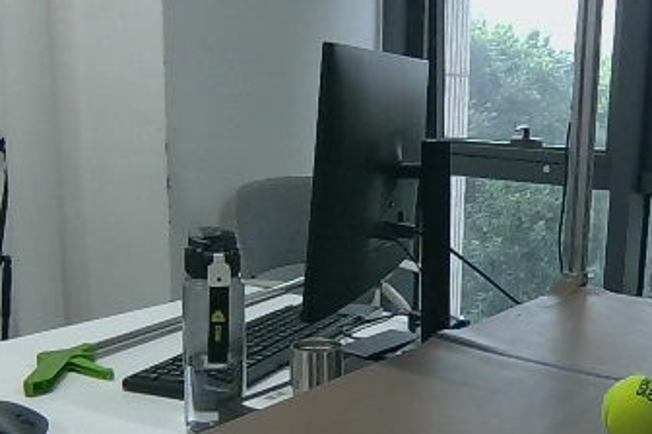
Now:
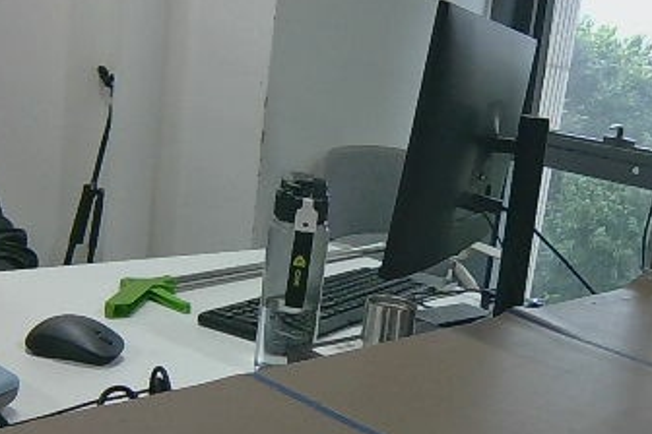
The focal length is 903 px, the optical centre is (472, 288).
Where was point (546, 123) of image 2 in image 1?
[447, 144]
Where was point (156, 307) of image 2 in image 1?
[77, 378]
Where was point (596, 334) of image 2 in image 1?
[523, 347]
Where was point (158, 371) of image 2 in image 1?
out of view
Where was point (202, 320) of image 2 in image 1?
[127, 385]
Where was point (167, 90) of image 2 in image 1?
[63, 146]
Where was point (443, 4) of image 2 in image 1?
[328, 45]
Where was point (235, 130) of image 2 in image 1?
[139, 180]
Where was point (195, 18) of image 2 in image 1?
[81, 71]
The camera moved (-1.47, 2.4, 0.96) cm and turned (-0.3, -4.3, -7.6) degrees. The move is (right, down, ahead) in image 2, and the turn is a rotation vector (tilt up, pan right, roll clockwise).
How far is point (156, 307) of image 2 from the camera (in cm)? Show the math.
Same point in image 1: (77, 378)
Lens distortion: small
Corrected for the turn = (77, 378) rotated by (0.3, 4.3, 7.6) degrees = (147, 324)
Disparity in y = 324 - 307 = 17 px
Pixels from centre = 324 - 288 = 36 px
Depth = (focal length * move down - pixels from centre * move ahead) / disparity = (903 * 2.4 - 36 * 0.96) / 17 = (2167.2 - 34.56) / 17 = 2132.64 / 17 = 125.4 cm
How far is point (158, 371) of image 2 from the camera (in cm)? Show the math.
Same point in image 1: out of view, so can't triangulate
Estimated depth ~ 79.2 cm
